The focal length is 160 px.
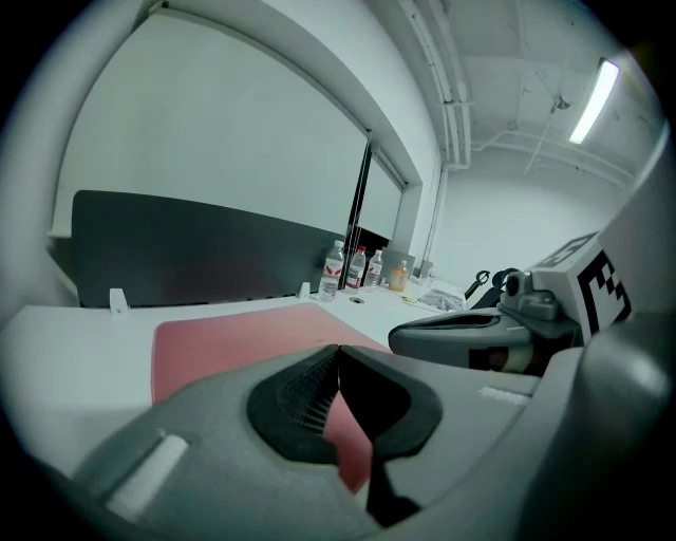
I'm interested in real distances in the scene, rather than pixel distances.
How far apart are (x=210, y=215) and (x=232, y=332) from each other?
0.260 meters

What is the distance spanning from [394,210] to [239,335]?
1.590 metres

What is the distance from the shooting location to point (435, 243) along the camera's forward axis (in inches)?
93.26

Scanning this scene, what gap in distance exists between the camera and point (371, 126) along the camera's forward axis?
2.575 ft

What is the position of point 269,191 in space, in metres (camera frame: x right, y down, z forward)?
(-0.253, -0.291, 0.547)

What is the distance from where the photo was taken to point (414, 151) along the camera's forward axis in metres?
1.069

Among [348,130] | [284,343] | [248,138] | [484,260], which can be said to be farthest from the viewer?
[484,260]

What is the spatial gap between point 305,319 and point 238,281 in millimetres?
208

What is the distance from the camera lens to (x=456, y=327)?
9.5 cm

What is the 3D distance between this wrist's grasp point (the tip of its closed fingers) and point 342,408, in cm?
17.4

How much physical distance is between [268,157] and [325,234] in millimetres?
363

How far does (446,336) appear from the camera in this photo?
0.089m

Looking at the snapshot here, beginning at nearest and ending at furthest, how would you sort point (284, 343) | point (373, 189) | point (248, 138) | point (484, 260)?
point (284, 343), point (248, 138), point (373, 189), point (484, 260)

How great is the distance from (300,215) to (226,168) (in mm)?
349

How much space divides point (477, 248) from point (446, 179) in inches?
48.84

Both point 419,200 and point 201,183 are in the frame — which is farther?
point 419,200

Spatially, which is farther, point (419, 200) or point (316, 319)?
point (419, 200)

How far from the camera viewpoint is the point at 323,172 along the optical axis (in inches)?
27.50

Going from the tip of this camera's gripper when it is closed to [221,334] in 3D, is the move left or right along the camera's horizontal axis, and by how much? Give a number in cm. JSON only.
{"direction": "left", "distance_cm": 24.2}

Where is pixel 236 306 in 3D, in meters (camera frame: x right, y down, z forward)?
(-0.271, 0.105, 0.383)

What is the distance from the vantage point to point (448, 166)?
199.0 cm

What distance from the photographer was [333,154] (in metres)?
0.701

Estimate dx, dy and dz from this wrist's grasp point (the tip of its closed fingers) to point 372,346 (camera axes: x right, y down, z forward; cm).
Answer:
(8.0, 13.8, 25.2)

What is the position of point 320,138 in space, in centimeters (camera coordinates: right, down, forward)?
(-7.4, -59.9, 61.7)

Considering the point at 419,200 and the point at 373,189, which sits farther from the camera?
the point at 419,200

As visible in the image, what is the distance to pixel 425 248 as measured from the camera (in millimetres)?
2298

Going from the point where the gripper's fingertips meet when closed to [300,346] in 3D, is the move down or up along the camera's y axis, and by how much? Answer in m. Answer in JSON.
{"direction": "down", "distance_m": 0.109}
